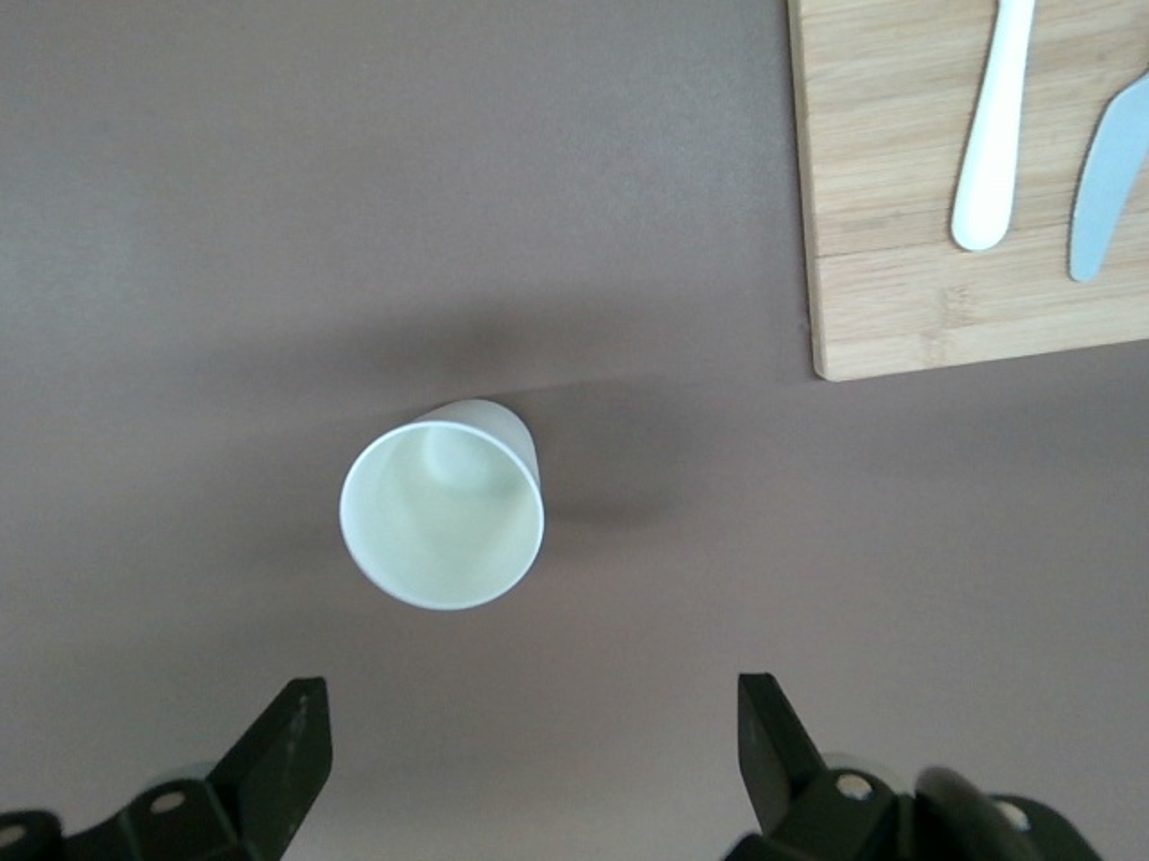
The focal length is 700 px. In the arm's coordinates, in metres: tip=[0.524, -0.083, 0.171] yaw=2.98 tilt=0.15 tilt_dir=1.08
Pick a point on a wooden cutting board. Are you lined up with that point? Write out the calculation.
Wooden cutting board: pixel (934, 216)
Spot straight below the gripper: (570, 462)
Gap right in the image ≈ 0.155 m
Gap up in the image ≈ 0.112 m
Image right, in the arm's axes = (cos(yaw), sin(yaw)) = (cos(2.98), sin(2.98)) = (-0.987, 0.161)
Image up, in the arm's axes = (-sin(yaw), cos(yaw)) = (-0.161, -0.987)
Move = gap right × image right + gap up × image up = 0.155 × (-0.987, 0.161) + 0.112 × (-0.161, -0.987) = (-0.171, -0.086) m
New position = tip + move = (0.524, -0.083) + (-0.171, -0.086) = (0.353, -0.169) m
Distance to move = √((-0.171)² + (-0.086)²) = 0.191 m
Lined up (within 0.02 m)? 0.191 ≥ 0.02, so no
